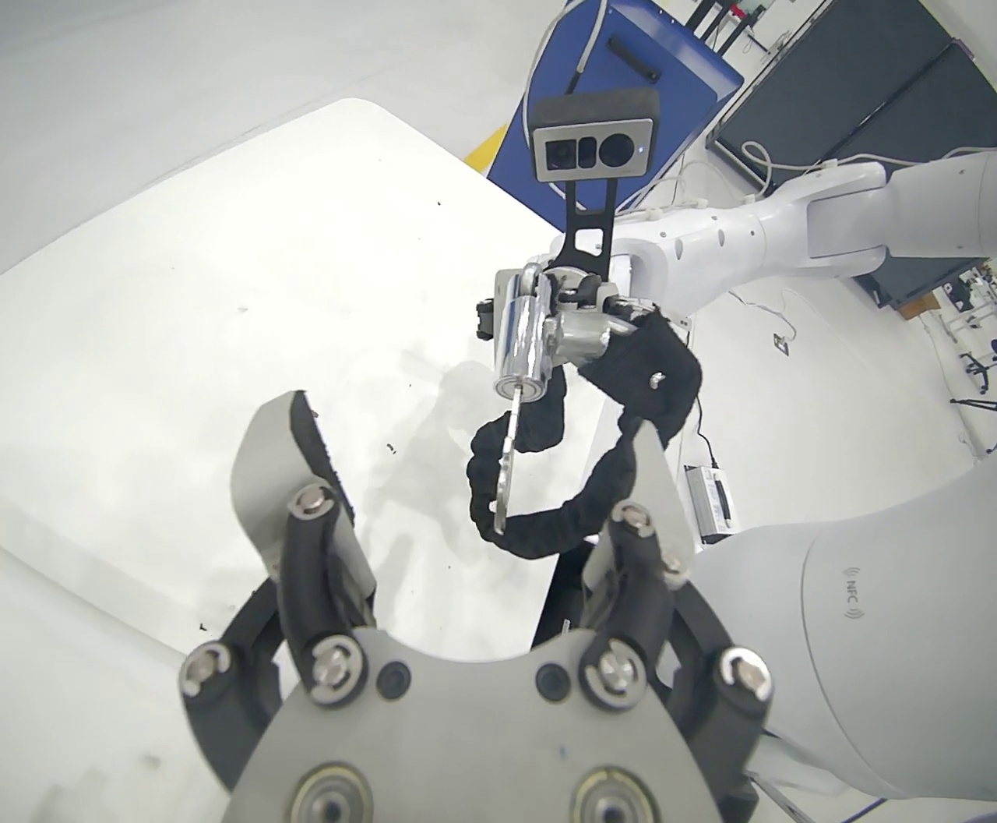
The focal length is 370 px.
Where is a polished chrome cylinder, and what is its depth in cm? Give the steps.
Position in the image: (524, 364)
Edge pixels: (498, 331), (546, 333)
Size in the image = √((546 - 498)² + (333 - 331)²) = 48 px
Physical size ≈ 1.7 cm
Distance = focal length · physical size / size in the image = 370 · 1.7 / 48 = 13.1 cm
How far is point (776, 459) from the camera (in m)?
1.698
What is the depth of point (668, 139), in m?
0.852
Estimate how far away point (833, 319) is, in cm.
269.8
